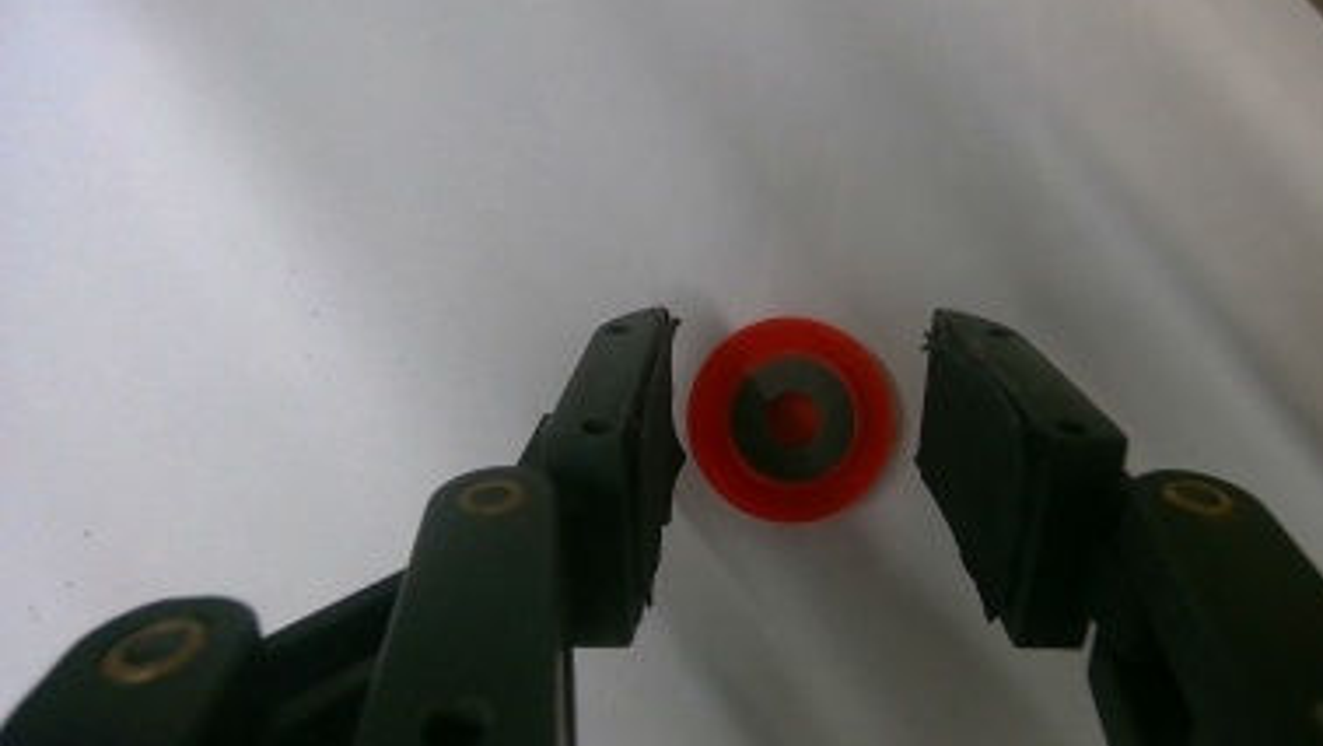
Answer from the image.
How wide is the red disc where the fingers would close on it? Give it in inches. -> ~1in
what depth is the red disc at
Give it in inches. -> ~4in
